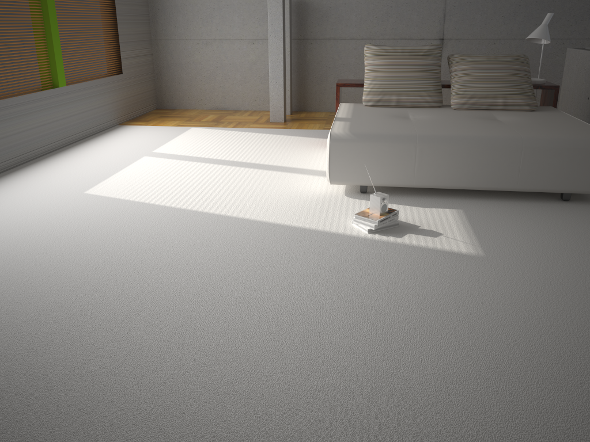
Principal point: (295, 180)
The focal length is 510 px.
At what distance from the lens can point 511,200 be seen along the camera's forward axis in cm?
398

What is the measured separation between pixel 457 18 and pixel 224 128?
3673 millimetres

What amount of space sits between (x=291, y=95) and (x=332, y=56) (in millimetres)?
861

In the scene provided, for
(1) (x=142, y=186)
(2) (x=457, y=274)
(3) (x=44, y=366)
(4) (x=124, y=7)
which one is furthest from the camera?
(4) (x=124, y=7)

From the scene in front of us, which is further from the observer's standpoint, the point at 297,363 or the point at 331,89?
the point at 331,89

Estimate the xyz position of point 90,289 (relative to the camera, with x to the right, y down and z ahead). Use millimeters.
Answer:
(-1086, 578, 2700)

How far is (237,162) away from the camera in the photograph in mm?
5128

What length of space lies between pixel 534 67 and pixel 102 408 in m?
7.30

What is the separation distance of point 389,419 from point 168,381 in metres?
0.85

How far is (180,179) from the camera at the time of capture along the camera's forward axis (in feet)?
15.0

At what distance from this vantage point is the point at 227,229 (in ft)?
11.3

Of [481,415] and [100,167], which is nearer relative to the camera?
[481,415]

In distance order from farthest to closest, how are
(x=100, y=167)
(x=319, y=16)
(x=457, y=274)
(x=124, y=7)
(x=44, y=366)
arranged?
(x=319, y=16) → (x=124, y=7) → (x=100, y=167) → (x=457, y=274) → (x=44, y=366)

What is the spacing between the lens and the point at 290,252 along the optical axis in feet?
10.2

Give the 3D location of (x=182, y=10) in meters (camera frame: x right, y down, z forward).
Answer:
(-1.71, -2.61, 7.79)

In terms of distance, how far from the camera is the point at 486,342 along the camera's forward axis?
223 centimetres

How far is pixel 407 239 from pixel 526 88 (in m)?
2.49

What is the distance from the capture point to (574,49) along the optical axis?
6.17 meters

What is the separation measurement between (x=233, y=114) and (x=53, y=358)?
19.2ft

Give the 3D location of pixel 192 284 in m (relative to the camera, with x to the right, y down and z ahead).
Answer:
(-0.55, 0.56, 2.74)

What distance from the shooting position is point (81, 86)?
20.0ft

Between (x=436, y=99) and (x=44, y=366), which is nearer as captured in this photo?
(x=44, y=366)

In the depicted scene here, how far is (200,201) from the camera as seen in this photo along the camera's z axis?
401cm
